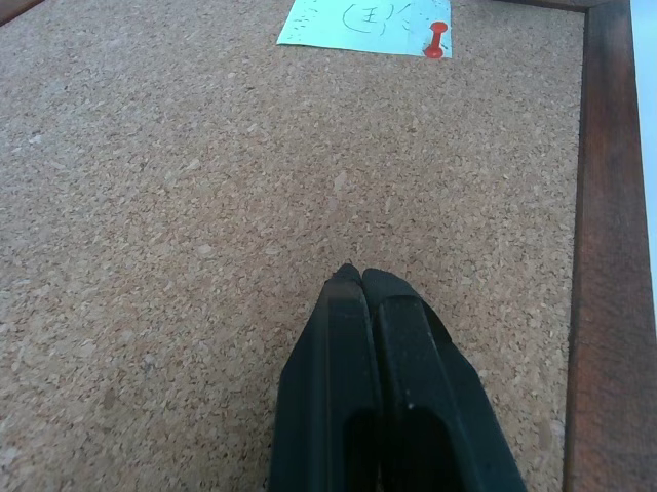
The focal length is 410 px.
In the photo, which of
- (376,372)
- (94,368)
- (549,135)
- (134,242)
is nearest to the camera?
(376,372)

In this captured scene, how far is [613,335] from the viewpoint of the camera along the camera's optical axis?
0.095 meters

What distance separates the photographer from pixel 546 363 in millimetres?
93

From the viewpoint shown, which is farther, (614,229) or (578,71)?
(578,71)

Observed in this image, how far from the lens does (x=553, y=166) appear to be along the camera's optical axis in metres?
0.129

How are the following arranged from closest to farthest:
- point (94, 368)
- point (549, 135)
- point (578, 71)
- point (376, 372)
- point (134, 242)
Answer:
point (376, 372) → point (94, 368) → point (134, 242) → point (549, 135) → point (578, 71)

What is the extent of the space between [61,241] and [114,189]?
2.2cm

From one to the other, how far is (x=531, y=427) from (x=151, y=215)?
0.371 ft

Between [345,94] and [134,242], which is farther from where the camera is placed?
[345,94]

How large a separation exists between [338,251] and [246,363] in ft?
0.125

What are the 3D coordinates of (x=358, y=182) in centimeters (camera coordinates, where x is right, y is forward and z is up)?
(0.9, 12.7, 2.0)

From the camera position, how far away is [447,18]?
0.609 feet

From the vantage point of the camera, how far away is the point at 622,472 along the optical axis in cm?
7.9

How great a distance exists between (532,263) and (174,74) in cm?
15.1

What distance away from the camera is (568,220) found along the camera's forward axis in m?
0.117

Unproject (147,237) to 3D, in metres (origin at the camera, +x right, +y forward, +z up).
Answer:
(-0.052, 0.115, 0.003)

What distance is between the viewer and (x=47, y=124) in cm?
14.6

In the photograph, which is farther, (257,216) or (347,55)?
(347,55)

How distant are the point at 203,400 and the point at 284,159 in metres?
0.078

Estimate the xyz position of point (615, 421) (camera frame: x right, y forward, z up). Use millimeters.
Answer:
(60, 84, -37)

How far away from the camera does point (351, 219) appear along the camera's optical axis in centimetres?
11.8

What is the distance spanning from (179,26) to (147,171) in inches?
3.83

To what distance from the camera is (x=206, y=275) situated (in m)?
0.108
